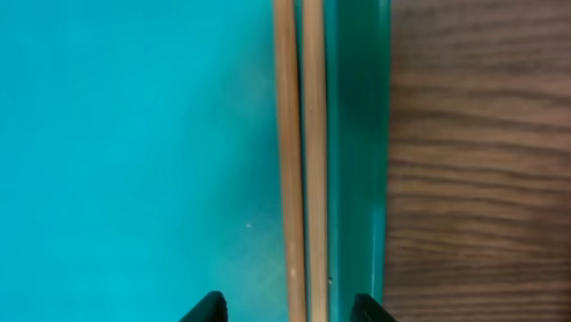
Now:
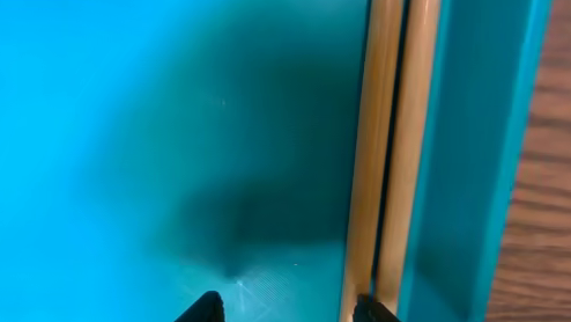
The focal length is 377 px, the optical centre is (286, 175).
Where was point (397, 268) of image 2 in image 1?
[319, 232]
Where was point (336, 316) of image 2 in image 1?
[288, 271]
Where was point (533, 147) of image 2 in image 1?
[424, 134]
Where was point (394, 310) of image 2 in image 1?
[327, 265]
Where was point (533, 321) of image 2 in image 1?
[447, 271]
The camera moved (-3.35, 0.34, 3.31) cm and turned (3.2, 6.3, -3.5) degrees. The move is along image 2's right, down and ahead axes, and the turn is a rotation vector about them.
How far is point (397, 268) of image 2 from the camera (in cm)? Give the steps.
Same point in image 1: (319, 232)
Lens distortion: small
With the camera's turn undone = (319, 232) rotated by (-3.2, -6.3, 3.5) degrees = (273, 254)
Disparity in x = 273 - 397 = -124 px
Pixels from centre = 273 - 286 = -13 px
Depth = (focal length * move right - pixels from centre * move ahead) / disparity = (377 * (-3.35) - (-13) * 3.31) / (-124) = (-1262.95 - (-43.03)) / (-124) = -1219.92 / (-124) = 9.8 cm
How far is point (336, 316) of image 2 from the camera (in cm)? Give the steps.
Same point in image 1: (288, 271)
Lens distortion: small
With the camera's turn undone = (288, 271) rotated by (-3.2, -6.3, 3.5) degrees = (239, 293)
Disparity in x = 239 - 336 = -97 px
Pixels from centre = 239 - 286 = -47 px
Depth = (focal length * move right - pixels from centre * move ahead) / disparity = (377 * (-3.35) - (-47) * 3.31) / (-97) = (-1262.95 - (-155.57)) / (-97) = -1107.38 / (-97) = 11.4 cm
